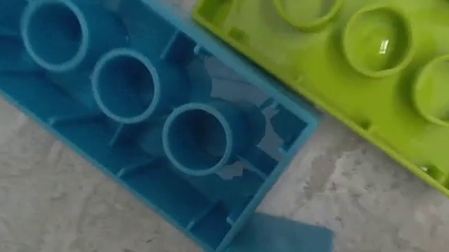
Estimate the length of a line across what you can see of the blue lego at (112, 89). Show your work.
Real size ≈ 3.1 cm
Edge pixels: (71, 144), (172, 9)
Size in the image = √((172 − 71)² + (144 − 9)²) = 169 px
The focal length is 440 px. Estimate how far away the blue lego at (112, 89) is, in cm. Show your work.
Depth = focal length × real size ÷ size in the image = 440 × 3.1 ÷ 169 = 8.1 cm
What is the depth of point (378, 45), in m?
0.085
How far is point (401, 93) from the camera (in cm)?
8.6
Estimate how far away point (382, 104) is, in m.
0.088
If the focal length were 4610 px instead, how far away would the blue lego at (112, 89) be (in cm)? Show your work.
Depth = focal length × real size ÷ size in the image = 4610 × 3.1 ÷ 169 = 84.6 cm
